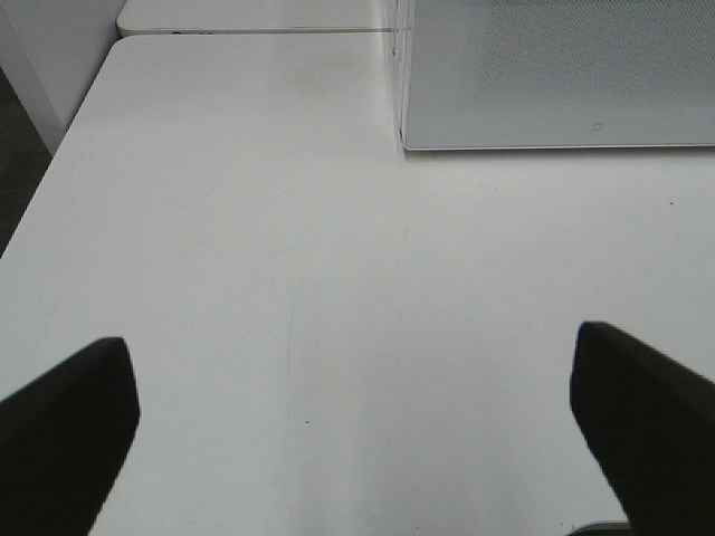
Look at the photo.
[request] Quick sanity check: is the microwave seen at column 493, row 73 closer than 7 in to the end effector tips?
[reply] no
